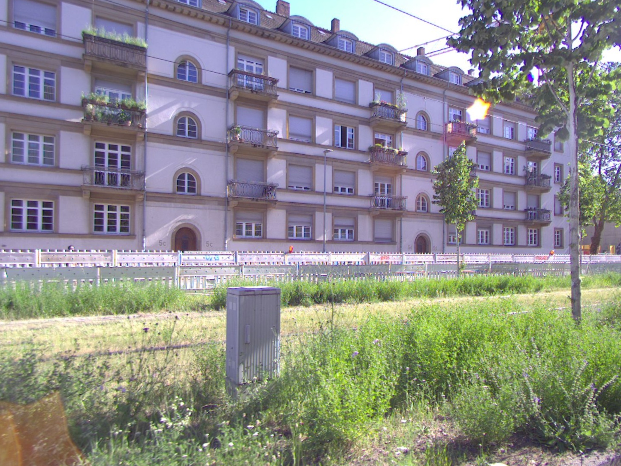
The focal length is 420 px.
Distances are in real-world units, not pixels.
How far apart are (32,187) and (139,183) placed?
4.92 metres

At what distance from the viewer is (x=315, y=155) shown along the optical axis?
28.9 m

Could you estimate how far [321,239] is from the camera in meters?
28.9

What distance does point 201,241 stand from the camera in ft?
81.2

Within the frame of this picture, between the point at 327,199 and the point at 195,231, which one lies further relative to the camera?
the point at 327,199

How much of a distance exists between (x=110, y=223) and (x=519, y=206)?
3549 cm

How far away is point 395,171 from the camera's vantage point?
32692 mm

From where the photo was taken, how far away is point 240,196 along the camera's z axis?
25.2 metres

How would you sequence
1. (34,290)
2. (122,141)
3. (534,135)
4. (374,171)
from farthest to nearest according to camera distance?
(374,171) > (122,141) > (34,290) > (534,135)

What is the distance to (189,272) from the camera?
13274 millimetres

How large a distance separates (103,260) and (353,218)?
64.1 ft

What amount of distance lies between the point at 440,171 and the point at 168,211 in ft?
48.4

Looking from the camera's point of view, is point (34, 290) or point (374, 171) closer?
point (34, 290)

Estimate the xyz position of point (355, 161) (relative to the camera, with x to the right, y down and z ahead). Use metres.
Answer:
(3.21, -4.95, 30.80)

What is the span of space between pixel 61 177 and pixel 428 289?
1844cm

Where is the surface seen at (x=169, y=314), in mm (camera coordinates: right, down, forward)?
(-3220, 1794, 9548)

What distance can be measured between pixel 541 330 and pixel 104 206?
22.4 metres

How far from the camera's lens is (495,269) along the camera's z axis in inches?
843

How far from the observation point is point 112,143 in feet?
74.2

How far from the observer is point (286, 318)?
29.9ft

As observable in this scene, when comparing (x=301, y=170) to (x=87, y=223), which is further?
(x=301, y=170)

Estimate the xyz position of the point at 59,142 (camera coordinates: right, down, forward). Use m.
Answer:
(-12.66, -4.36, 21.15)

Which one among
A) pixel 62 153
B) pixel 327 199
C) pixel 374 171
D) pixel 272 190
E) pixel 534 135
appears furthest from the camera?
pixel 374 171
